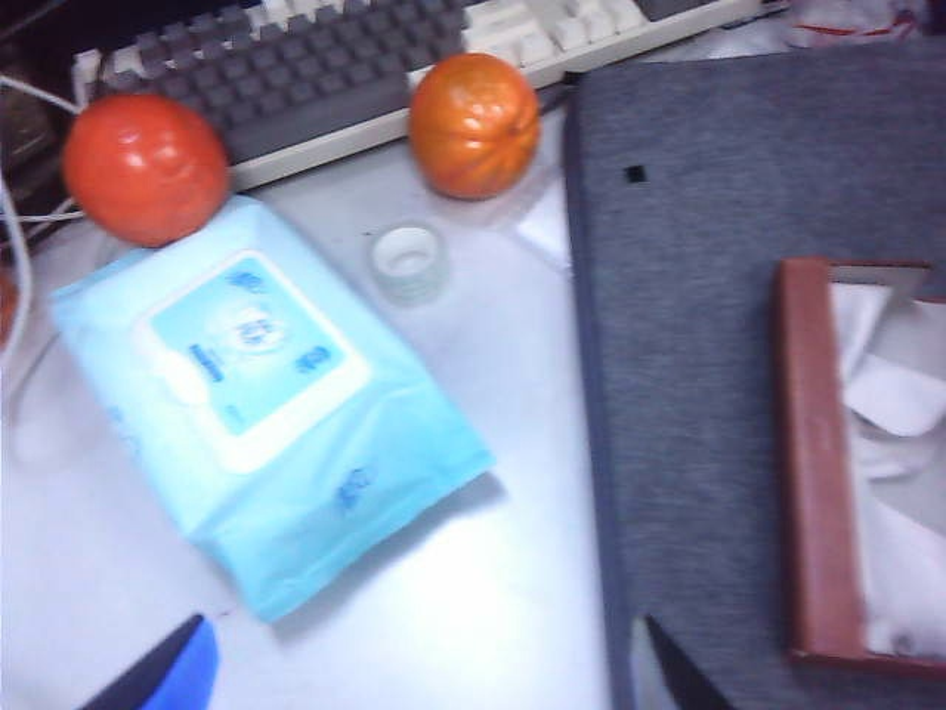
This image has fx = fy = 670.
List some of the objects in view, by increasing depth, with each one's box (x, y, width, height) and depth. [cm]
1. brown box: [775, 257, 171, 422], 22.2 cm
2. blue wet wipes pack: [52, 197, 442, 424], 29.0 cm
3. white tissue: [832, 284, 114, 374], 29.2 cm
4. red tomato: [64, 95, 164, 152], 33.0 cm
5. gray fabric mat: [566, 40, 380, 670], 35.7 cm
6. red tomato: [408, 53, 132, 145], 36.0 cm
7. white cable: [0, 173, 33, 200], 37.5 cm
8. clear tape roll: [370, 223, 78, 83], 38.2 cm
9. computer keyboard: [72, 0, 688, 189], 42.2 cm

